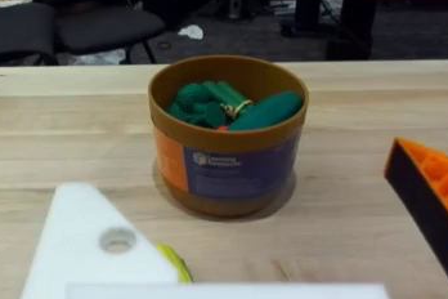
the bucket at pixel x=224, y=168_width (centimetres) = 11.8
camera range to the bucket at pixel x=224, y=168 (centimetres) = 36.8
